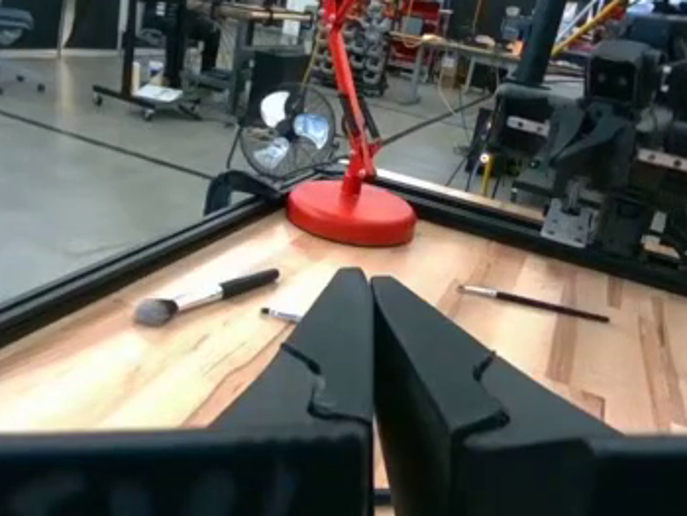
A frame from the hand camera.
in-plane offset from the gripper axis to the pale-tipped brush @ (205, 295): Left 8.6 cm; down 15.4 cm.
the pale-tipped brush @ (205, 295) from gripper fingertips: 32.7 cm.
